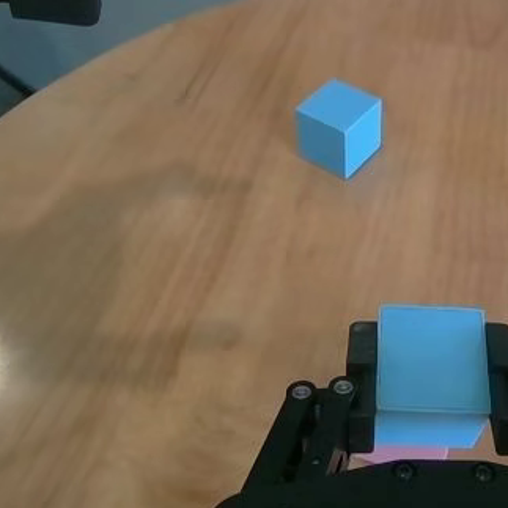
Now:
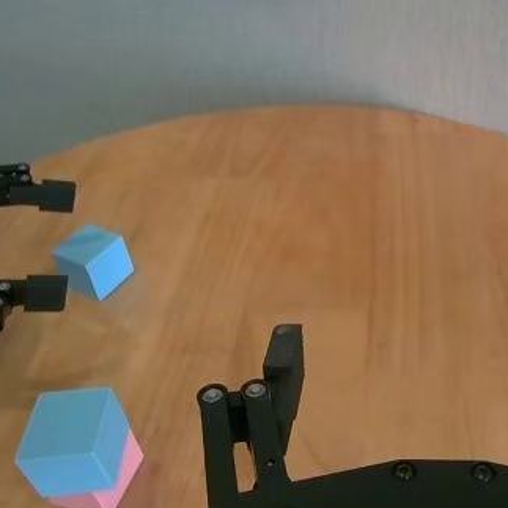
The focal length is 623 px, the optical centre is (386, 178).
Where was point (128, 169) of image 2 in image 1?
[341, 23]
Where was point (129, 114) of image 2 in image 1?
out of view
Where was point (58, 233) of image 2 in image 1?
[275, 89]
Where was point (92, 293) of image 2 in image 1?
[340, 168]
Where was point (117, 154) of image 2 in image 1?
[324, 5]
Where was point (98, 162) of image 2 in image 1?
[303, 12]
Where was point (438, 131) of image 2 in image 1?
out of view
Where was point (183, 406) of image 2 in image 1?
hidden
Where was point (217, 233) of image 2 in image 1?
[473, 113]
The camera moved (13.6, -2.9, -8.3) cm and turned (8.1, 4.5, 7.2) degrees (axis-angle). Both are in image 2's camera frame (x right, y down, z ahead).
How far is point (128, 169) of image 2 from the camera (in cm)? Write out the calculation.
In image 1: (341, 23)
Lens distortion: small
With the camera's turn undone = (341, 23) rotated by (-8.1, -4.5, -7.2) degrees = (280, 122)
Parallax in x = 280 - 128 = 152 px
Pixels from centre = 280 - 386 = -106 px
Depth = (focal length * move right - pixels from centre * move ahead) / parallax = (623 * 13.6 - (-106) * (-8.3)) / 152 = (8472.8 - 879.8) / 152 = 7593 / 152 = 50.0 cm
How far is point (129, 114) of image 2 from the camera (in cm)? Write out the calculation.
In image 1: out of view, so can't triangulate
Depth ~ 78.9 cm
